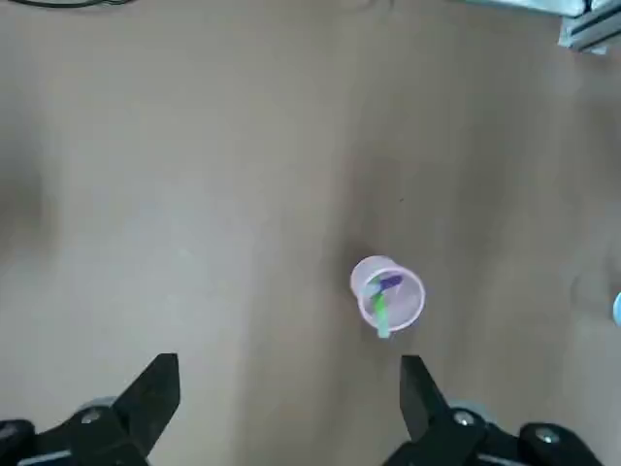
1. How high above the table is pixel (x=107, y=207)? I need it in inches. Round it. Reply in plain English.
Relative to the table, the height of pixel (x=107, y=207) is 0 in.
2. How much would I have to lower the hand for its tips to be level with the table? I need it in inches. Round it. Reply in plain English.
The fingertips are 17 in off the table.
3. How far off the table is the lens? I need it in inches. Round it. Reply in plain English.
The lens's height over the table is 23 in.
